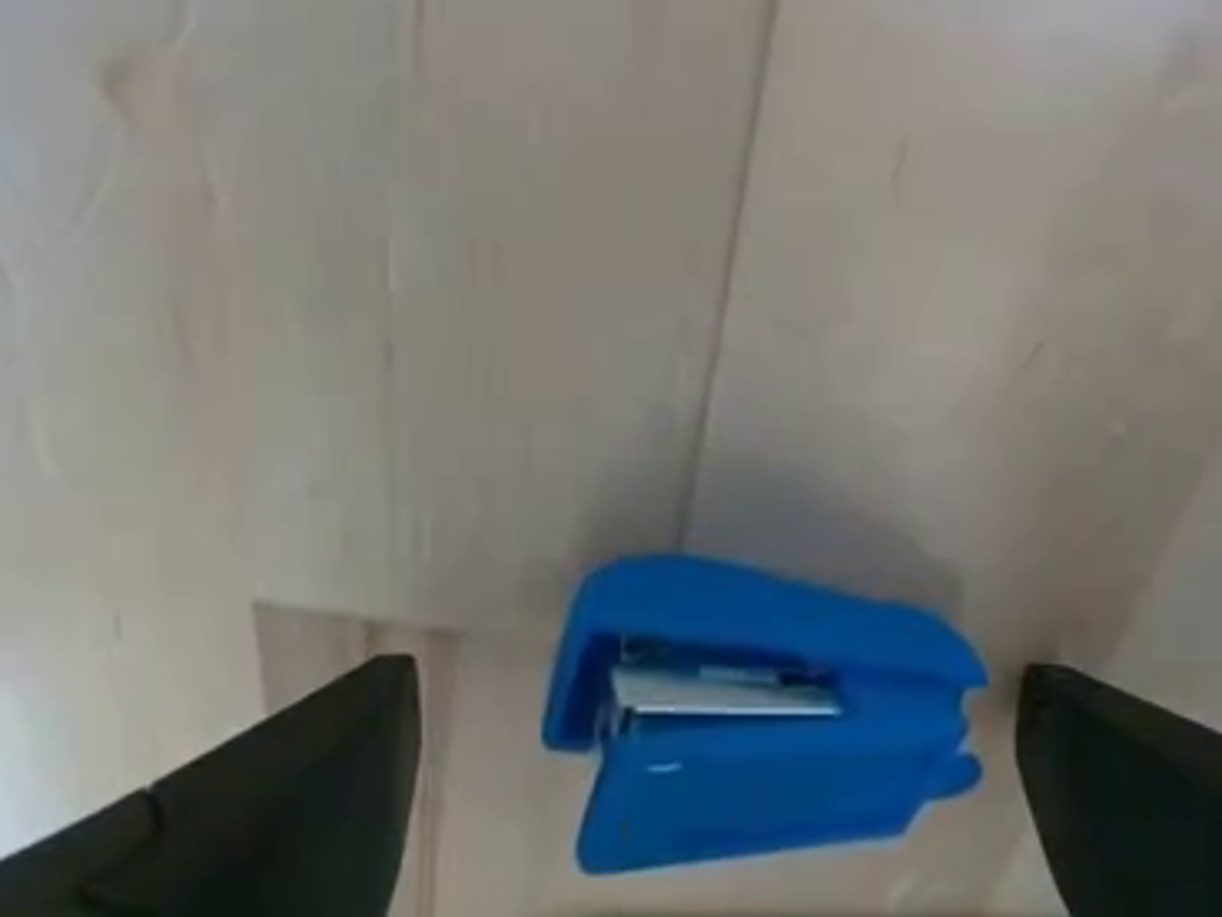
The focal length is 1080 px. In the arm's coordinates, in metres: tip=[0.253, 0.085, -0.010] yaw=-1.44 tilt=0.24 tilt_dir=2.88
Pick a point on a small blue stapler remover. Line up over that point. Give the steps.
Small blue stapler remover: at (758, 692)
Where the gripper would land: (733, 707)
Gap right in the picture ≈ 0.002 m
Gap up in the picture ≈ 0.014 m
Picture right, in the arm's axes = (cos(yaw), sin(yaw)) = (cos(-1.44), sin(-1.44)) = (0.130, -0.991)
Picture up, in the arm's axes = (-sin(yaw), cos(yaw)) = (0.991, 0.130)
Move = gap right × picture right + gap up × picture up = 0.002 × (0.130, -0.991) + 0.014 × (0.991, 0.130) = (0.014, 0.000) m
New position = tip + move = (0.253, 0.085) + (0.014, 0.000) = (0.267, 0.085) m
Length of the move = √(0.014² + 0.000²) = 0.014 m
Lined up before the move (within 0.02 m)? 0.014 < 0.02, so yes
